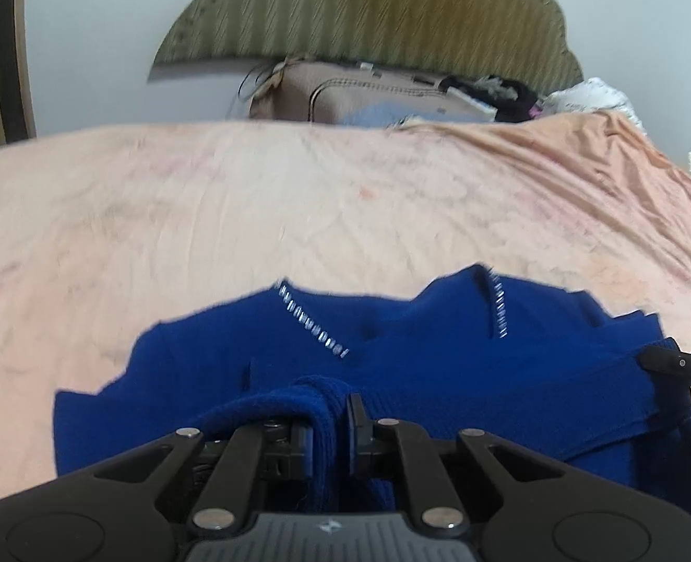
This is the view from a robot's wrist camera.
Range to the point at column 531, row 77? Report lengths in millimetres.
1563 mm from the camera.
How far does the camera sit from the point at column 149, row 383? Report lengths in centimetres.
The camera is 18.2 cm from the point at column 149, row 383.
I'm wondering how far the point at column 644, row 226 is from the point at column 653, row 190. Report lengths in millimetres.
~180 mm
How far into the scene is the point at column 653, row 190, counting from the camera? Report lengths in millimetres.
The point at column 653, row 190 sits about 565 mm away.
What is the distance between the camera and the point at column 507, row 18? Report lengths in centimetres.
Looks like 130.4 cm.
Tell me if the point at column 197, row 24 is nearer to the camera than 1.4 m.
Yes.
